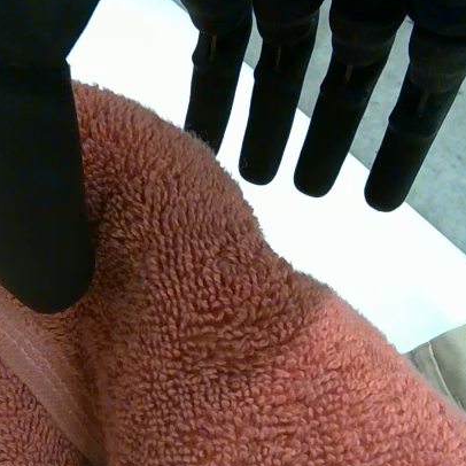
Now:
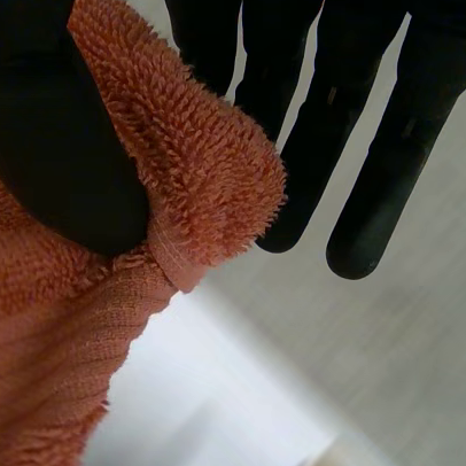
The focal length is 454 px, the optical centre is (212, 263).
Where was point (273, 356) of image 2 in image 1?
[445, 226]
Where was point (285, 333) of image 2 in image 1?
[458, 204]
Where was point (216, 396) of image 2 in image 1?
[404, 255]
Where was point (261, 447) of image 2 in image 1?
[445, 296]
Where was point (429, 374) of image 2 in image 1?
out of view
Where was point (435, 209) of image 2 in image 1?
out of view
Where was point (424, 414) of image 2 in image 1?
out of view
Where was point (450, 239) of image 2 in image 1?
out of view
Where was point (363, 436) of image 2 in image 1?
out of view
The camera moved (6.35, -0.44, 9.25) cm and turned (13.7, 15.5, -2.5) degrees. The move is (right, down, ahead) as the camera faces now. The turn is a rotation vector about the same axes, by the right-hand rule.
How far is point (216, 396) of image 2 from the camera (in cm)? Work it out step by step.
In image 1: (404, 255)
Lens distortion: small
Corrected for the turn = (404, 255) rotated by (-13.7, -15.5, 2.5) degrees = (272, 368)
Parallax in x = 272 - 216 = 56 px
Pixels from centre = 272 - 212 = 60 px
Depth = (focal length · move right - pixels from centre · move ahead) / parallax = (454 · 6.35 - 60 · 9.25) / 56 = (2882.9 - 555) / 56 = 2327.9 / 56 = 41.6 cm
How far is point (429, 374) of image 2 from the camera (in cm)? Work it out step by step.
In image 1: out of view, so can't triangulate
Depth by eye ≈ 51.6 cm
